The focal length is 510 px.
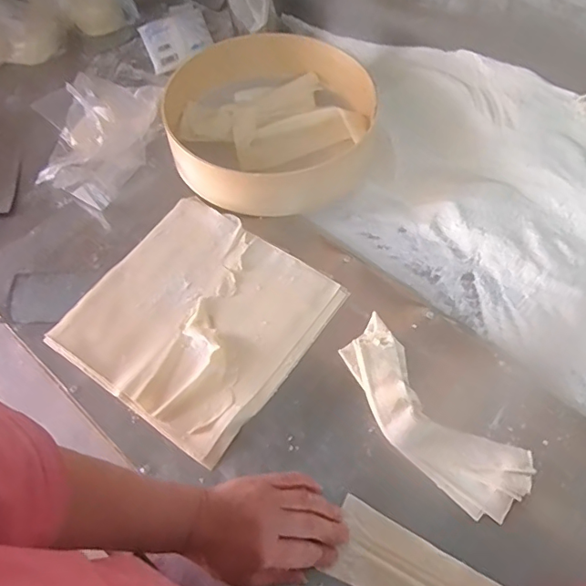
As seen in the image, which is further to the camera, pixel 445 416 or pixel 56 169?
pixel 56 169

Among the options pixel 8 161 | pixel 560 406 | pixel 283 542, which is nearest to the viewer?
pixel 283 542

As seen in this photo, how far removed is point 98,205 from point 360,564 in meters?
0.530

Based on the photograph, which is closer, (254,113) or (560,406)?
(560,406)

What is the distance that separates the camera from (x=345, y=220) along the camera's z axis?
69.4 centimetres

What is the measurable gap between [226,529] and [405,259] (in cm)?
39.1

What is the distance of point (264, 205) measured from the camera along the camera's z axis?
2.204ft

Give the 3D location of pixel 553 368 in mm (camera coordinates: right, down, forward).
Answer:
(297, 86, 579)

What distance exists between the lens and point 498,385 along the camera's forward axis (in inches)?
21.46

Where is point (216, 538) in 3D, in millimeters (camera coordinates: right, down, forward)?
(-65, 207, 435)

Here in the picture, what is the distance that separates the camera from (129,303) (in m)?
0.618

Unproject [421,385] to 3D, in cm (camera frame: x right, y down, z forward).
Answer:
(13.9, 10.1, 55.3)

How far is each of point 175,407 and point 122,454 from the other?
0.259 feet

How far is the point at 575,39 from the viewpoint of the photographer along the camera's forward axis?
0.656 meters

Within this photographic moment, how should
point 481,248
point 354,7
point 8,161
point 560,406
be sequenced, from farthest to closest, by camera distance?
point 354,7 → point 8,161 → point 481,248 → point 560,406

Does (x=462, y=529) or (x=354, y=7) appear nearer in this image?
(x=462, y=529)

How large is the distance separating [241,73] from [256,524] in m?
0.637

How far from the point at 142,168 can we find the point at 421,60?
462 millimetres

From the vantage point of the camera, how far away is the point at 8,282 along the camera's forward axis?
0.642 m

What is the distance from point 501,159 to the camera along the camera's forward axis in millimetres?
704

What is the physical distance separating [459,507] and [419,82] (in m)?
0.605

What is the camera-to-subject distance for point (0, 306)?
0.625m

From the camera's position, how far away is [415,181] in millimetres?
716
